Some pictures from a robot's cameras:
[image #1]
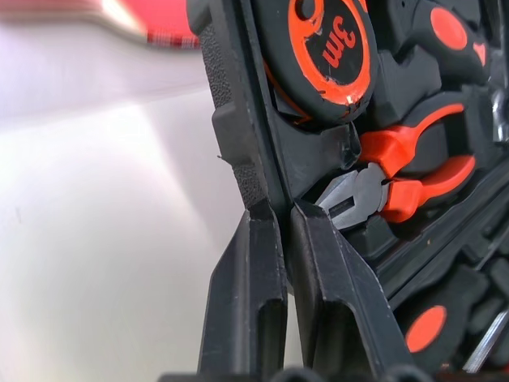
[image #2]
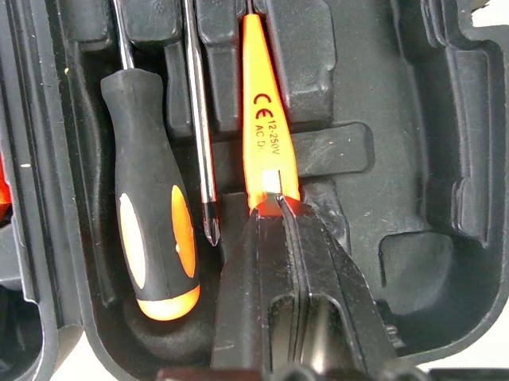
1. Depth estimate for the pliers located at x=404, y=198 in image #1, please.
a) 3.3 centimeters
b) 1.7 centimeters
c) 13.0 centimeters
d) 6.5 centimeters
c)
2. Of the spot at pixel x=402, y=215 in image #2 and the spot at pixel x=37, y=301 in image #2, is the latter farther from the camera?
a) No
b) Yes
a)
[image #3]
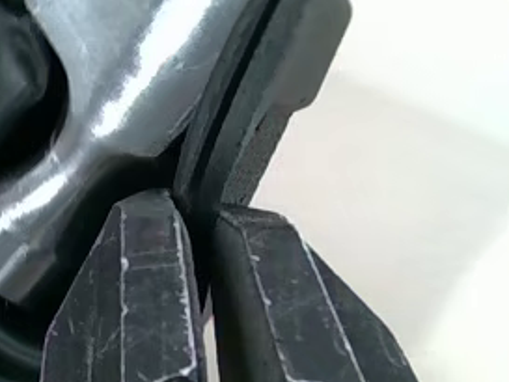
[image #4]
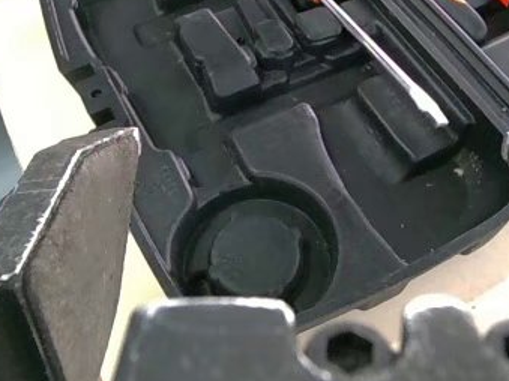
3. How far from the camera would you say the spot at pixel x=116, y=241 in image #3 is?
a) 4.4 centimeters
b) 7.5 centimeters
b)
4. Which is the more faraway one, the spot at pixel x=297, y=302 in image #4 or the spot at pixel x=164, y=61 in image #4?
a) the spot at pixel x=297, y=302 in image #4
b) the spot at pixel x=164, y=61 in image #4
b)
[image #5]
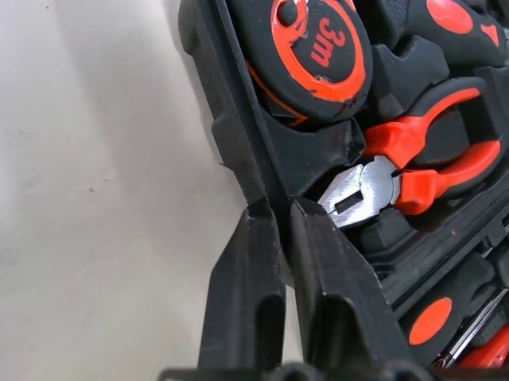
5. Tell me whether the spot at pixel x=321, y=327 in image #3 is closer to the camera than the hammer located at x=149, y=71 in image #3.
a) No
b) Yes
b)
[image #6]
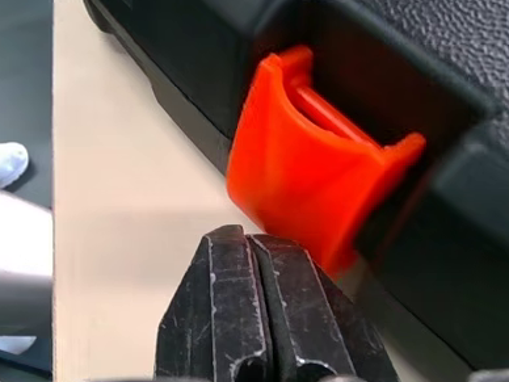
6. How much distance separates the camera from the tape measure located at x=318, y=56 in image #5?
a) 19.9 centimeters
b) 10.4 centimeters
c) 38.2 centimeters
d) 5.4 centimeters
b)
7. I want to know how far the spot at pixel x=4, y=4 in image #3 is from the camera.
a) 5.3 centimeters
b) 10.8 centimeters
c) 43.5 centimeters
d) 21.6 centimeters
b)
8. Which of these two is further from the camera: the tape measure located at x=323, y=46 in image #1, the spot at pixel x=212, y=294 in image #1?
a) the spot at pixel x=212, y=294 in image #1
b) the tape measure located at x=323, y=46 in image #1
b)
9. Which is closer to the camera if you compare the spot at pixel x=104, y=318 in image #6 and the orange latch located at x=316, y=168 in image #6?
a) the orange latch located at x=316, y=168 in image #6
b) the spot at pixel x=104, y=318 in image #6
a)
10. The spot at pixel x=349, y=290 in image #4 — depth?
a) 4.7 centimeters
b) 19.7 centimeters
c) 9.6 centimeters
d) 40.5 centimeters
b)
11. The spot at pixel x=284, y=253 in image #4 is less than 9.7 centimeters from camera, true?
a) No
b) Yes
a)
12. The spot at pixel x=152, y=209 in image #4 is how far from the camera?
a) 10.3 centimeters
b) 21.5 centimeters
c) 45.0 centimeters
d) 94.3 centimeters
b)
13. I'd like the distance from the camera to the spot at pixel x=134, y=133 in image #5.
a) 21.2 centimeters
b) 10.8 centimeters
b)
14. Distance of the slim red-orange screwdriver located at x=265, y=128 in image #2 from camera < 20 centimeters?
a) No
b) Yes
b)
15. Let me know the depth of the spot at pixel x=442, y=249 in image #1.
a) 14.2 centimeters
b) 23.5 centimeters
a)
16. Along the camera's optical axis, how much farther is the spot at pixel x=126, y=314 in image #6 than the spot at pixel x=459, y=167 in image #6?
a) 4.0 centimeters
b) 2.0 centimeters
a)
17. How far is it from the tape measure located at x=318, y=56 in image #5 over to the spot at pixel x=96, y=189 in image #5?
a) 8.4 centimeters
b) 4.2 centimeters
a)
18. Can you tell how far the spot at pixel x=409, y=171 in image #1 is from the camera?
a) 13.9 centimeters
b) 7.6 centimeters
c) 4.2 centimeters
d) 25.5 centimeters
a)
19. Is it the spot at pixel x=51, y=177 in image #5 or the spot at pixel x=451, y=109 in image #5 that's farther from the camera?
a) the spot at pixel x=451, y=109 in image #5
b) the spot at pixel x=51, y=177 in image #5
a)
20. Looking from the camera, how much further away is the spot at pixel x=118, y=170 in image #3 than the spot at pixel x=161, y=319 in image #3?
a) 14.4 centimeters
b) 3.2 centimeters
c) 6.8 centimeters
b)
